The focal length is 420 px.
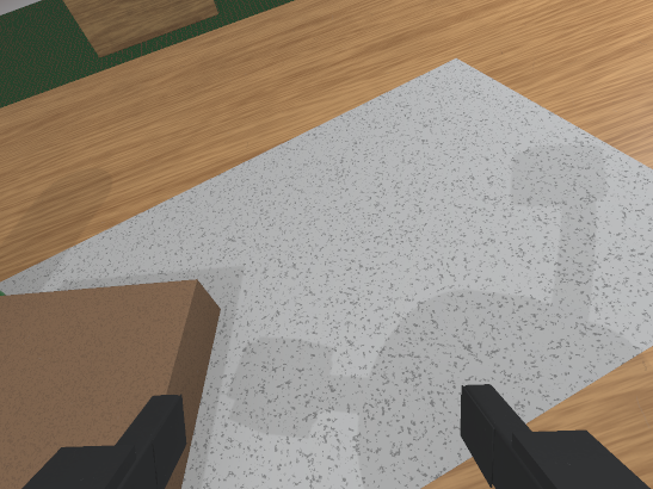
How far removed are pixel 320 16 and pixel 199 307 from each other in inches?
14.24

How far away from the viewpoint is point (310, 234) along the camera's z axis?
10.17 inches

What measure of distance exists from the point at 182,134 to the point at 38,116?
202mm

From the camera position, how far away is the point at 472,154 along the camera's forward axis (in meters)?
0.27

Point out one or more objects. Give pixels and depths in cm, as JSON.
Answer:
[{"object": "box", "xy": [45, 402], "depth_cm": 18.4}]

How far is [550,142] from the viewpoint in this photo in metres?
0.27

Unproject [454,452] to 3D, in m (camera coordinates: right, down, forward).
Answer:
(0.051, 0.084, 0.169)

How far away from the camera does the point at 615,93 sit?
281 mm

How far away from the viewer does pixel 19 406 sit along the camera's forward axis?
0.18 metres

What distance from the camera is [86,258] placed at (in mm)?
286

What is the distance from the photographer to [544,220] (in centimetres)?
23.1

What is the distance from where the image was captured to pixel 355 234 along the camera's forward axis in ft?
0.82

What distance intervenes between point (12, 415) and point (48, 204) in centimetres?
20.6

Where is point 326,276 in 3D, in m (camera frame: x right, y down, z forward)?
(0.000, 0.018, 0.236)

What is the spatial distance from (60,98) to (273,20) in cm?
24.8

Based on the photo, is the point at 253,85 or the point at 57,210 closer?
the point at 57,210
